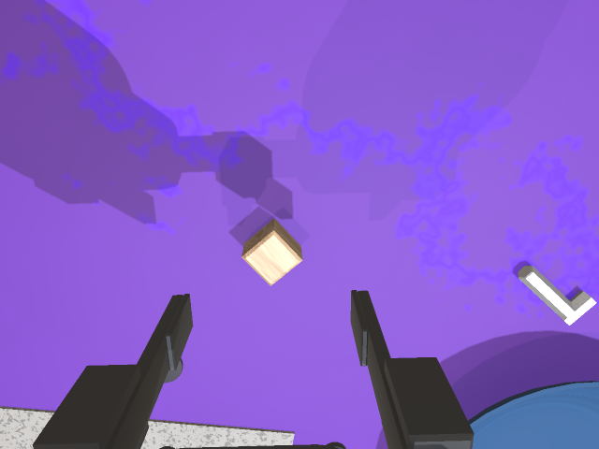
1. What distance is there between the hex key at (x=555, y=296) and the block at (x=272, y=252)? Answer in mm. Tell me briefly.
They're about 155 mm apart.
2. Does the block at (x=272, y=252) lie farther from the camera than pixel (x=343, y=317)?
No
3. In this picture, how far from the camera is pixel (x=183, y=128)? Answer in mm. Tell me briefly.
217 mm or so.
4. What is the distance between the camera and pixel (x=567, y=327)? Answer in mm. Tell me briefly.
That's 262 mm.
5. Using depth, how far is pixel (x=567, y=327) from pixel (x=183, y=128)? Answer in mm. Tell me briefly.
238 mm or so.
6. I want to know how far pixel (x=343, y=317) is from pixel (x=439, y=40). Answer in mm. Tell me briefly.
It's about 149 mm.
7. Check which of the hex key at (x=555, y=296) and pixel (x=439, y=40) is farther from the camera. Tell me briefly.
It's the hex key at (x=555, y=296).
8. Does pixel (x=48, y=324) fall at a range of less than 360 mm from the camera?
Yes
